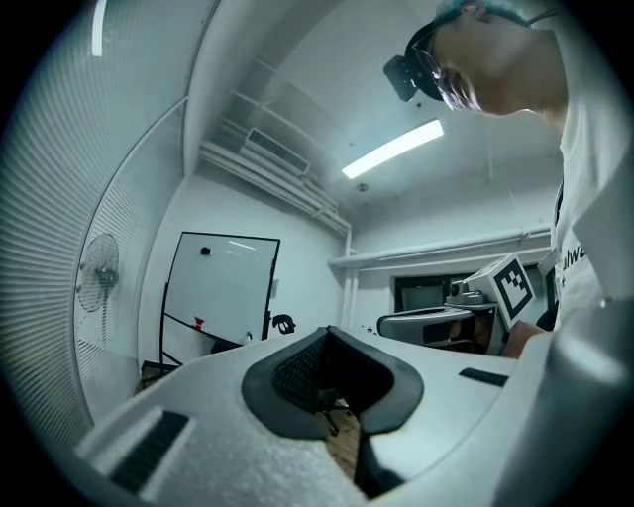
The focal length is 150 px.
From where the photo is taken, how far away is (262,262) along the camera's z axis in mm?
1144

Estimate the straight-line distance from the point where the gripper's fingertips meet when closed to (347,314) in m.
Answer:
2.95

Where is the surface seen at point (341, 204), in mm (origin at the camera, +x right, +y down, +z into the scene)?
(397, -996, 2943)

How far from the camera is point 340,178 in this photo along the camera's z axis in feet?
8.03

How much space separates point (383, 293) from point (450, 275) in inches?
46.04

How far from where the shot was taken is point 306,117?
1543mm

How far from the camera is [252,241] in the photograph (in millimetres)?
1202

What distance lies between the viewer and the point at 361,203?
3.00 meters

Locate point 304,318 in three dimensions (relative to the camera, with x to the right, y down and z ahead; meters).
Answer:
(-0.301, 1.146, 2.485)

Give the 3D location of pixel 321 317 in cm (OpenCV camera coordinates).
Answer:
(-0.6, 123.2, 272.7)

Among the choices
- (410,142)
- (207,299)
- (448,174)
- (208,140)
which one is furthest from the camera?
(448,174)

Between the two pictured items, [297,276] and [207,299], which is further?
[297,276]

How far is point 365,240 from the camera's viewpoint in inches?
116.96

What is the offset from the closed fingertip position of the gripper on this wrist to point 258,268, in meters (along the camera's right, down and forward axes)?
(-0.515, 0.071, 1.021)

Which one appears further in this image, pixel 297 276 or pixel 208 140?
pixel 297 276

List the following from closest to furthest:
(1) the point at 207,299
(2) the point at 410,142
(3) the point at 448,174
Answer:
(1) the point at 207,299 < (2) the point at 410,142 < (3) the point at 448,174

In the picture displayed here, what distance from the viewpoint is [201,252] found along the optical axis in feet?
3.81

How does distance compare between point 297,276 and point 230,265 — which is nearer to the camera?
point 230,265

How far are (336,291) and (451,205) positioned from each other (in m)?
2.66

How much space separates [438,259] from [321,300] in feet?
7.01

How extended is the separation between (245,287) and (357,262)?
1.99m

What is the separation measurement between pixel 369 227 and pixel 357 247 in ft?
1.60

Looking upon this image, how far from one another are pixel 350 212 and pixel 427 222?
1.56m

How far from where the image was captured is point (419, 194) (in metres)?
2.33

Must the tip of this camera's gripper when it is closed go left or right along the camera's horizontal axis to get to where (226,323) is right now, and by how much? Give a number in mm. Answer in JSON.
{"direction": "left", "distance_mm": 769}

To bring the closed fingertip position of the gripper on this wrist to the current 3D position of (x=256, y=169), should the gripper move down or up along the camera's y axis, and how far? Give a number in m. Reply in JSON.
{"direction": "up", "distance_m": 1.157}

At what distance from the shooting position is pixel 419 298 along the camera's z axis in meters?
2.29
